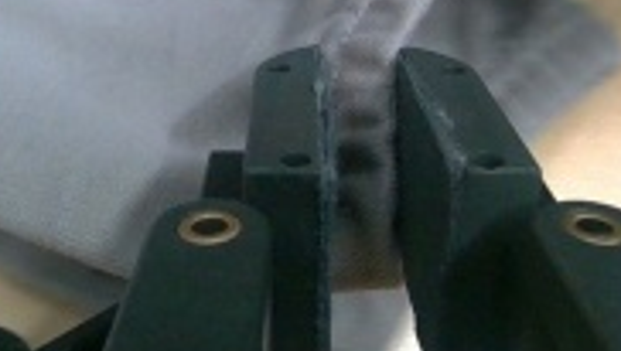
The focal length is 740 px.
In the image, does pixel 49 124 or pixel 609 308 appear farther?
pixel 49 124

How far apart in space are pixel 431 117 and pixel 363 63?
0.077ft

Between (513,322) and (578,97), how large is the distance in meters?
0.109

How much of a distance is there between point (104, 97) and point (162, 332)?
10.0 centimetres

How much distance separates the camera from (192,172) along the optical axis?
141mm

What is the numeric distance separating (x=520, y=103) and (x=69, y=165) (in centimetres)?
9.8

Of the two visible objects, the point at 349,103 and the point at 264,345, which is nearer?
the point at 264,345

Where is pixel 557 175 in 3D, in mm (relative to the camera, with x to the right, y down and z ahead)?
(54, 0, 166)

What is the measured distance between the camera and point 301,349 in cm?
8.1

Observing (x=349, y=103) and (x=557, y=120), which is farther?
(x=557, y=120)

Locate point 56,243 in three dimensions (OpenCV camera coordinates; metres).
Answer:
(-0.043, 0.011, 0.126)

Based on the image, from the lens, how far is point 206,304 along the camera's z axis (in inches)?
2.42

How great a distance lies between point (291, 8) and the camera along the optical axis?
167mm

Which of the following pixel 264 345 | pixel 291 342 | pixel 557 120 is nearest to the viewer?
pixel 264 345

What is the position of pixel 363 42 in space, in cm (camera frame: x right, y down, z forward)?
(0.8, -2.0, 10.8)

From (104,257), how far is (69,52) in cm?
5.3

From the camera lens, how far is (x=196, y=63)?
0.524 ft

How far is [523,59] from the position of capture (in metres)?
0.172

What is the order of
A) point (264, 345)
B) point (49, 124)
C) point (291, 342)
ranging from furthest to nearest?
point (49, 124)
point (291, 342)
point (264, 345)

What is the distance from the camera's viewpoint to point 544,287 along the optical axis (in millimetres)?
69

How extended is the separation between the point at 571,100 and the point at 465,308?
0.107 meters

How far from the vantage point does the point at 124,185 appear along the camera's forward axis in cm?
13.5

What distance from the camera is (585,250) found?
6.8 centimetres
